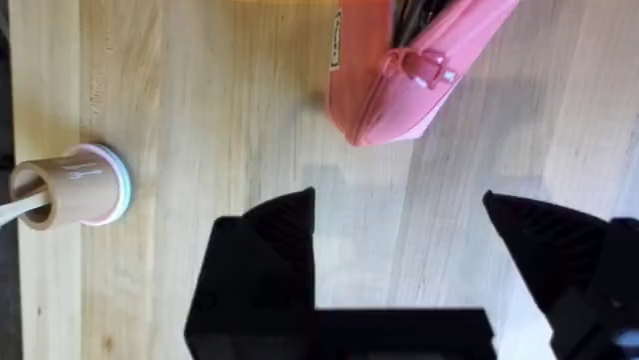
Is distance camera to the beige cup at x=75, y=187 smaller than 10 centimetres? (Y/N)
N
How far is the white stick at x=20, y=210 from the beige cup at x=75, y=187?
4.5 centimetres
Camera distance of the point at x=595, y=41?
24.0 centimetres
